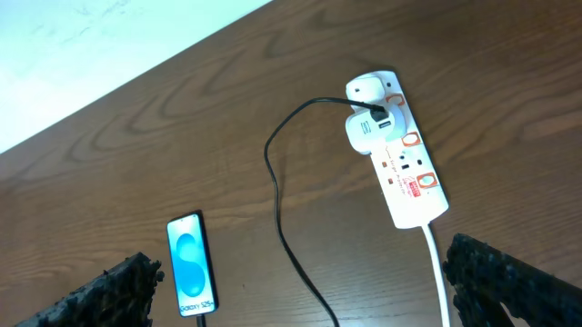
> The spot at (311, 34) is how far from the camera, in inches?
18.4
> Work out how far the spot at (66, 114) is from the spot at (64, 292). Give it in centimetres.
39.2
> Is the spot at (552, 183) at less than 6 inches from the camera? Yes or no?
no
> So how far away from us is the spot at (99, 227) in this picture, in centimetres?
59.4
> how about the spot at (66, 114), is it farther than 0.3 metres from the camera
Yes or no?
yes
